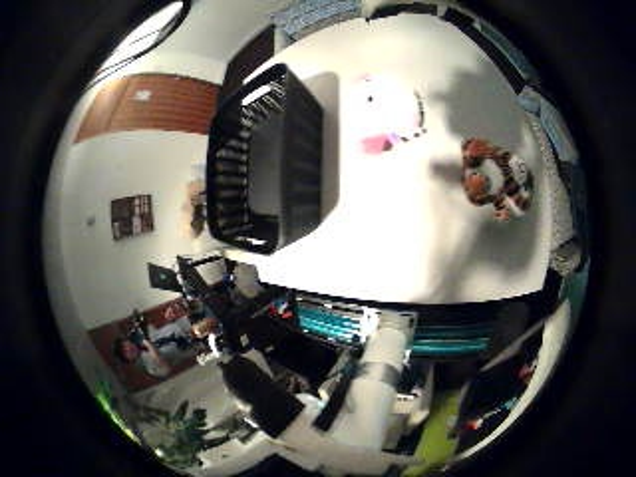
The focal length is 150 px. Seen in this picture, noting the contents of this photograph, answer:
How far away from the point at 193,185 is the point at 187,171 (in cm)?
180.1

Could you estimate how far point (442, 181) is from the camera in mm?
198

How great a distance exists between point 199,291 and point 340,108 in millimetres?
1210

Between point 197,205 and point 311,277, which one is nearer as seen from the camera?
point 311,277

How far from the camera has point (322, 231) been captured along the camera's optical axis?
337mm

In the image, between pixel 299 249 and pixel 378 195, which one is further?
pixel 299 249

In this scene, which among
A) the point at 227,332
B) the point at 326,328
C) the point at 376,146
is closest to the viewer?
the point at 376,146

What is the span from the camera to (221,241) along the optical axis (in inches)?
12.61

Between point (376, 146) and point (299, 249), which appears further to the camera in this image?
point (299, 249)

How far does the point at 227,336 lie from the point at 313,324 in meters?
0.621

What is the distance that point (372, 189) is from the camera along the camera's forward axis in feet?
0.872

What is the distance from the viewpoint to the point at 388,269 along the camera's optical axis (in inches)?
10.73

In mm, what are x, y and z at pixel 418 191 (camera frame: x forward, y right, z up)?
(223, 178, 74)

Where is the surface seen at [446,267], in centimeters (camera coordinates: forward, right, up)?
(21.3, 23.7, -6.0)

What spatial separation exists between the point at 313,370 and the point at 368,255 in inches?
53.57

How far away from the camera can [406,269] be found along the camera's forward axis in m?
0.254

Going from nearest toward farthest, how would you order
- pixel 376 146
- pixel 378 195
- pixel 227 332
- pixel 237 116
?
pixel 376 146 → pixel 378 195 → pixel 237 116 → pixel 227 332

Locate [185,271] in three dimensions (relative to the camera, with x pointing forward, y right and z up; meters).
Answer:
(0.961, -1.069, -0.306)

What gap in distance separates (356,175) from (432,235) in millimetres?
179

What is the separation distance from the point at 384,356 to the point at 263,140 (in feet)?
2.024

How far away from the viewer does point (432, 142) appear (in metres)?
0.191

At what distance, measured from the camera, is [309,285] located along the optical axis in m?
0.384

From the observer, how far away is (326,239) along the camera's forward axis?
1.100ft
